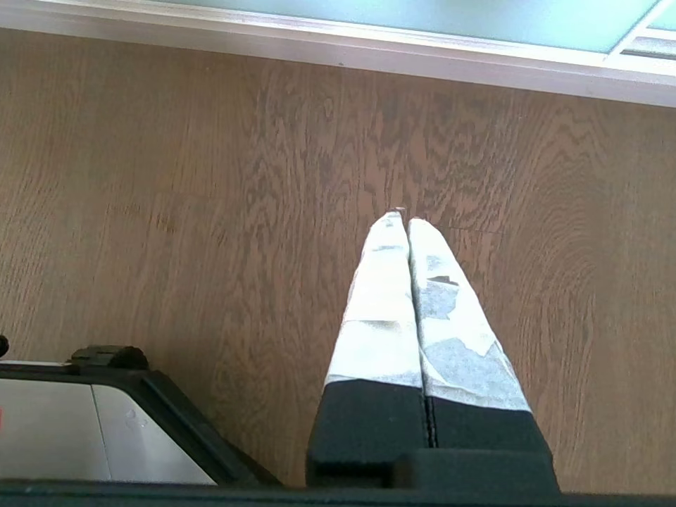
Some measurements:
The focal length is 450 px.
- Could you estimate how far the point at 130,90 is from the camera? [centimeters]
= 71.7
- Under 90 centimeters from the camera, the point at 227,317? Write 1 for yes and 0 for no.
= 1
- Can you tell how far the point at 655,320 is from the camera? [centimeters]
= 63.5
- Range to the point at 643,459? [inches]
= 24.4
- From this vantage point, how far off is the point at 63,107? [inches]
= 28.4
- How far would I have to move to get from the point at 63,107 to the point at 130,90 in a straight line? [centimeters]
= 10.7
